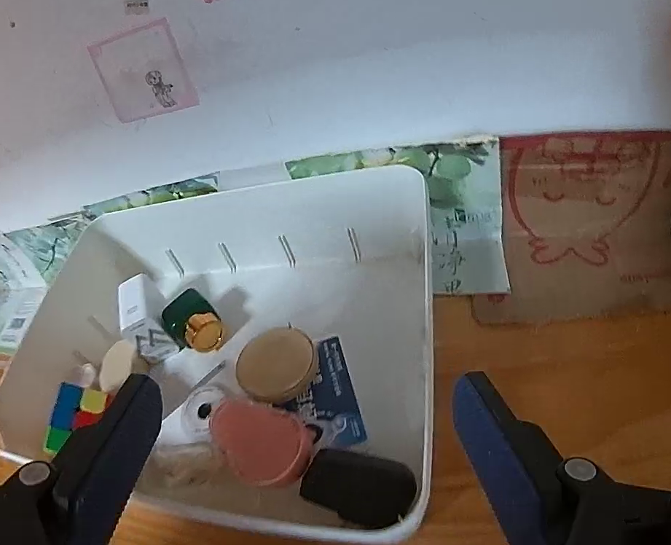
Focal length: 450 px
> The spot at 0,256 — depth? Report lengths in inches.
18.2 in
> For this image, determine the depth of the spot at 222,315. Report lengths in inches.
14.9 in
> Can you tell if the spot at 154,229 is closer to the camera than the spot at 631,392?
no
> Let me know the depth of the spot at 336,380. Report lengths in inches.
10.7 in
